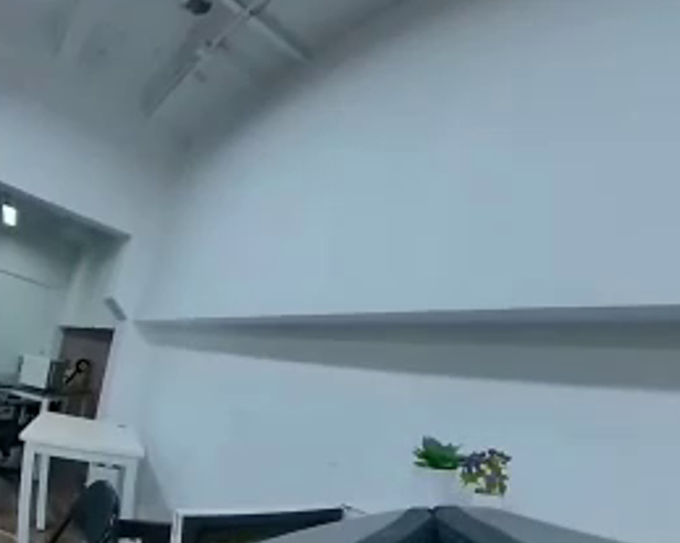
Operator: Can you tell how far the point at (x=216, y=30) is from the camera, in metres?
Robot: About 2.332 m from the camera.
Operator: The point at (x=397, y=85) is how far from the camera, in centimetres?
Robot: Depth: 152.7 cm.
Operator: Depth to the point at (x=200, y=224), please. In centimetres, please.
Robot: The camera is 249.5 cm from the point at (x=200, y=224).
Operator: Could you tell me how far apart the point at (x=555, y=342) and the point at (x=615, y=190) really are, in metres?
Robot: Looks like 0.411 m.
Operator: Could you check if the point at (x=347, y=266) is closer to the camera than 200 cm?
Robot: yes
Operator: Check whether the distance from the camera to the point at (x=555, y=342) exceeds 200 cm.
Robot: no
